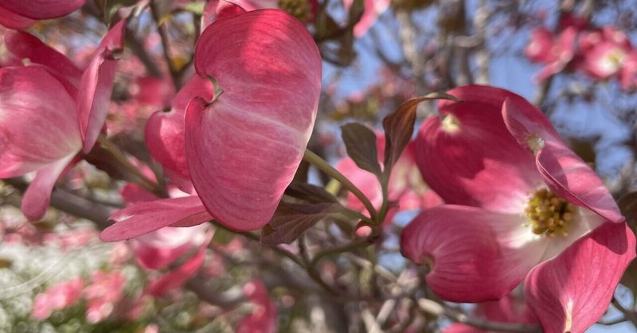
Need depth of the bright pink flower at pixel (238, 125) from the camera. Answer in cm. around 16.6 centimeters
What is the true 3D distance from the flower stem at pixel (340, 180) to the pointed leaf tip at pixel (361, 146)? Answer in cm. around 2.8 centimeters
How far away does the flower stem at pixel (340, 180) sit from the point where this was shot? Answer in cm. around 19.0 centimeters
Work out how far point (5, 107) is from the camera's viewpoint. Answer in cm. around 18.7 centimeters
